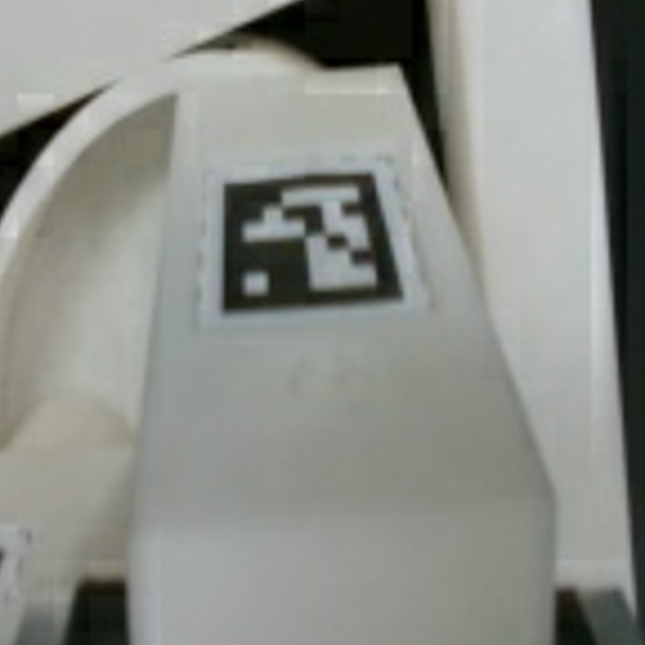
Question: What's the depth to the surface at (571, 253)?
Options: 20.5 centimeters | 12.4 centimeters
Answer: 12.4 centimeters

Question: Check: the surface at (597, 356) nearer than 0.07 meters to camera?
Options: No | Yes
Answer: No

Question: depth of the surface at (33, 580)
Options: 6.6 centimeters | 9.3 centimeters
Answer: 9.3 centimeters

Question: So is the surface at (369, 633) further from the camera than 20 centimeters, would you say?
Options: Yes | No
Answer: No

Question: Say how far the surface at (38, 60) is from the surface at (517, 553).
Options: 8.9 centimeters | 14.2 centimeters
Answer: 8.9 centimeters

